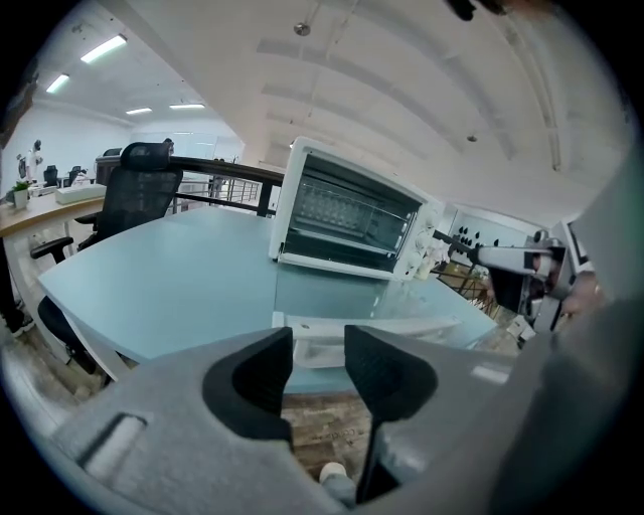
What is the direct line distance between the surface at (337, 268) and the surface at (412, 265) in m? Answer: ~0.227 meters
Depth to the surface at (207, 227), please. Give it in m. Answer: ~0.429 meters
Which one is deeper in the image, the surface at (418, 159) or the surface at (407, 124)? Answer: the surface at (418, 159)
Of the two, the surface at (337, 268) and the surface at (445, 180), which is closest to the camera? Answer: the surface at (337, 268)
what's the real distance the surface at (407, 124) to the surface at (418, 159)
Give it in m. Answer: ~1.630 meters
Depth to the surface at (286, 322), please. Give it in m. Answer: ~0.132 meters
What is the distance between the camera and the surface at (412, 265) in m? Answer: ~0.397 meters
